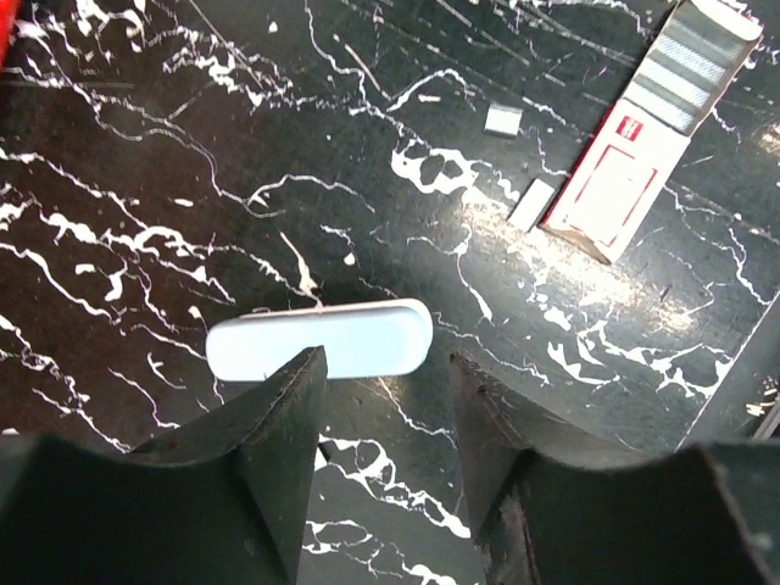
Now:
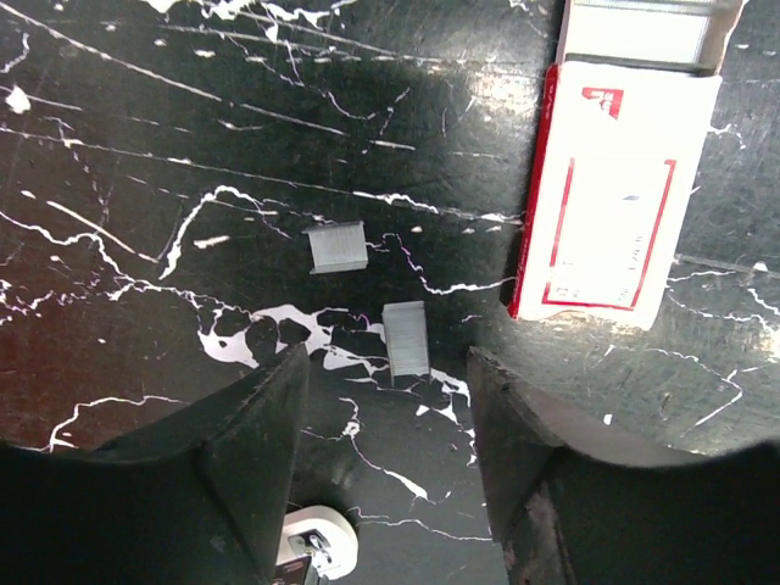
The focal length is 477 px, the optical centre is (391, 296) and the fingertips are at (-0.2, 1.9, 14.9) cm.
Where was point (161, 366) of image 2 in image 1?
[357, 165]
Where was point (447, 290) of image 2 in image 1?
[555, 172]
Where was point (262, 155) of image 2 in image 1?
[480, 61]
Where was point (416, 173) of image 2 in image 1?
[560, 99]
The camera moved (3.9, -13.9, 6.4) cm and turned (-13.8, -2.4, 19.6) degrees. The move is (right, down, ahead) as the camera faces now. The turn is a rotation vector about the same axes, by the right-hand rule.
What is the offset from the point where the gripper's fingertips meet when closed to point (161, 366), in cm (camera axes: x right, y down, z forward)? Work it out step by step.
Match in image 1: (357, 165)
Lens distortion: small
Without the rotation = (357, 165) rotated by (13.8, 2.4, -19.6) degrees = (308, 52)
Disparity in y = 52 − 366 = -314 px
Pixels from centre = 52 − 296 = -244 px
Depth = (focal length × move down − pixels from centre × move ahead) ÷ disparity = (477 × (-13.9) − (-244) × 6.4) ÷ (-314) = (-6630.3 − (-1561.6)) ÷ (-314) = -5068.7 ÷ (-314) = 16.1 cm
Right of the camera = (x − centre x) × depth ÷ focal length = (161 − 391) × 16.1 ÷ 477 = -7.8 cm
Down from the camera = (y − centre y) × depth ÷ focal length = (366 − 296) × 16.1 ÷ 477 = 2.4 cm
From the fingertips = (right, down, depth) − fingertips = (-7.8, 2.4, 16.1) − (-0.2, 1.9, 14.9) = (-7.6, 0.5, 1.2) cm
Would the fingertips close on that exact spot? no
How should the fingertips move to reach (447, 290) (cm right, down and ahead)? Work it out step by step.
Match in image 1: (555, 172)
Lens distortion: small
Without the rotation = (555, 172) rotated by (13.8, 2.4, -19.6) degrees = (518, -23)
Disparity in y = -23 − 290 = -313 px
Pixels from centre = -23 − 296 = -319 px
Depth = (focal length × move down − pixels from centre × move ahead) ÷ disparity = (477 × (-13.9) − (-319) × 6.4) ÷ (-313) = (-6630.3 − (-2041.6)) ÷ (-313) = -4588.7 ÷ (-313) = 14.7 cm
Right of the camera = (x − centre x) × depth ÷ focal length = (447 − 391) × 14.7 ÷ 477 = 1.7 cm
Down from the camera = (y − centre y) × depth ÷ focal length = (290 − 296) × 14.7 ÷ 477 = -0.2 cm
From the fingertips = (right, down, depth) − fingertips = (1.7, -0.2, 14.7) − (-0.2, 1.9, 14.9) = (1.9, -2.1, -0.2) cm
Would the fingertips close on that exact spot? maybe
